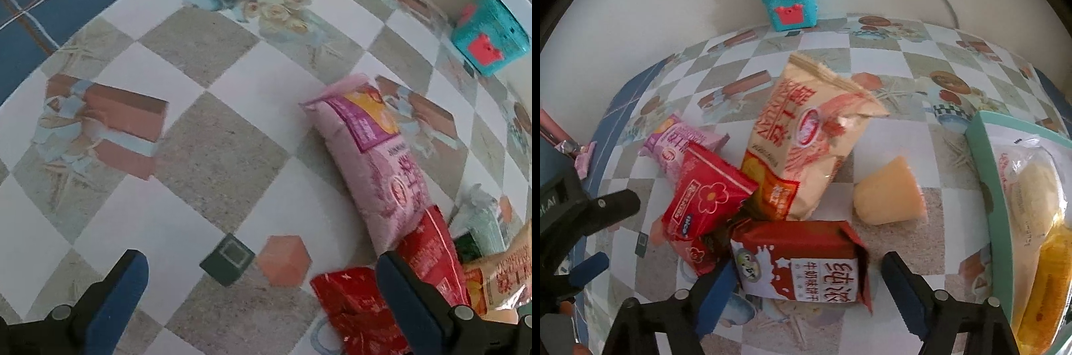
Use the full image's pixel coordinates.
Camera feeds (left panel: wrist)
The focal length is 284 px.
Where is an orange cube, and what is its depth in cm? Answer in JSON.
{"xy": [284, 260], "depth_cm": 15.1}
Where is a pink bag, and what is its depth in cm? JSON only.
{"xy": [376, 151], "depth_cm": 14.2}
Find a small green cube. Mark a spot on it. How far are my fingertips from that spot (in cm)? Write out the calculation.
Where the fingertips would meet: pixel (259, 247), depth ≈ 13.1 cm
Small green cube: pixel (226, 257), depth ≈ 14.5 cm
Forward = object depth − fingertip depth = 14.5 − 13.1 = 1.4 cm
Right of the fingertips ≈ -1.7 cm
Down from the fingertips ≈ 1.0 cm
Total distance = √(forward² + right² + down²) = √(1.4² + (-1.7)² + 1.0²) = 2.4 cm
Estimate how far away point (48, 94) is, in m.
0.14
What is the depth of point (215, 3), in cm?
19.2
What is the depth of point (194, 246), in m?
0.14
